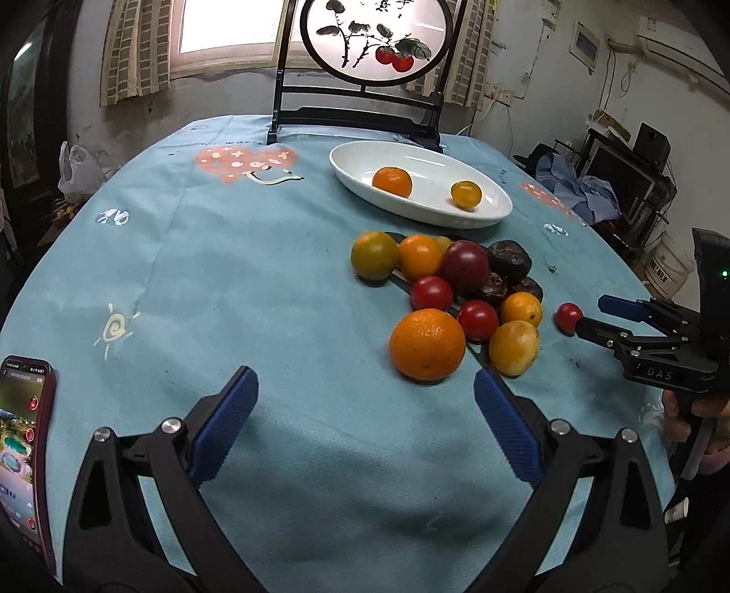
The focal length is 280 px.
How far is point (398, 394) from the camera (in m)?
0.154
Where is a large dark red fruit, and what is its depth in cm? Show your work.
Pixel: (465, 264)
Edges: (448, 247), (482, 286)
Size in the image = √((482 − 448)² + (286 − 247)²) = 52 px
True size ≈ 3.9 cm
Depth = focal length × true size ÷ size in the image = 280 × 3.9 ÷ 52 = 21.0 cm
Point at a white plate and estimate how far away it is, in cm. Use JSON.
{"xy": [356, 161], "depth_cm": 38.0}
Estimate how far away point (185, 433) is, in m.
0.062
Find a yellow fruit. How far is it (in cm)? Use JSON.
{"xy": [515, 340], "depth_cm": 16.2}
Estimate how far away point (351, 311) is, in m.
0.195
